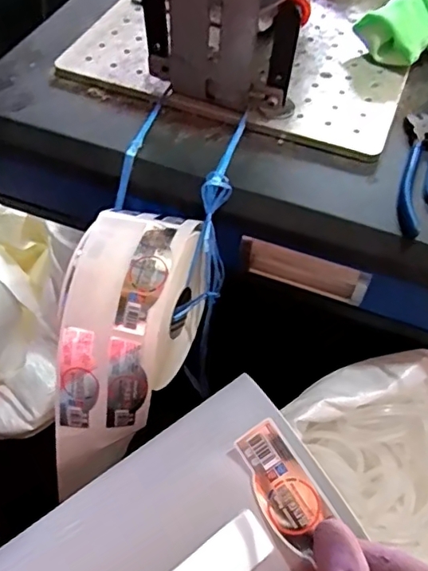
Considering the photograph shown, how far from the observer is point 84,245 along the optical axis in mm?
392

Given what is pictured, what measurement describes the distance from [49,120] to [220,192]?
0.167 meters

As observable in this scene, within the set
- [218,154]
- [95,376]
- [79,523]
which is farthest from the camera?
[218,154]

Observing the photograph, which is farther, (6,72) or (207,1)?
(6,72)

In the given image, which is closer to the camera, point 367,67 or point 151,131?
point 151,131

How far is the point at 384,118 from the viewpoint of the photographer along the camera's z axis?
46.2 centimetres

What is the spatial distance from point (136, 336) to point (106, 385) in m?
0.049

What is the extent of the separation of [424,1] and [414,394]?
354 mm

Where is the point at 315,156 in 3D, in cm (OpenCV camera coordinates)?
(8.4, -10.5, 44.3)

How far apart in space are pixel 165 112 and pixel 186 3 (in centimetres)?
8.5

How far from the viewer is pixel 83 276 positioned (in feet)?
1.252

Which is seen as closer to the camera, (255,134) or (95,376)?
(95,376)

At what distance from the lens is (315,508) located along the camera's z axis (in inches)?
10.29

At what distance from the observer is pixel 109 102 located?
478 mm

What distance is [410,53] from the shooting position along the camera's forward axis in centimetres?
49.0

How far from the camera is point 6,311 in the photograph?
569 millimetres

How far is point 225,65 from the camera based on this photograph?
43.4cm

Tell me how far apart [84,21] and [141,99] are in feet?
0.419

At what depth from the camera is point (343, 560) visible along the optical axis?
9.17 inches

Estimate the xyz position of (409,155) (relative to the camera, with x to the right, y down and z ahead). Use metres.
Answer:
(0.160, -0.105, 0.438)

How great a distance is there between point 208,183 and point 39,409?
35.5cm

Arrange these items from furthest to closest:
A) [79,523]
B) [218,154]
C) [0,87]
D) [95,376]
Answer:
[0,87]
[218,154]
[95,376]
[79,523]

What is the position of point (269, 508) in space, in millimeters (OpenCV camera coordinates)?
(29, 117, 266)
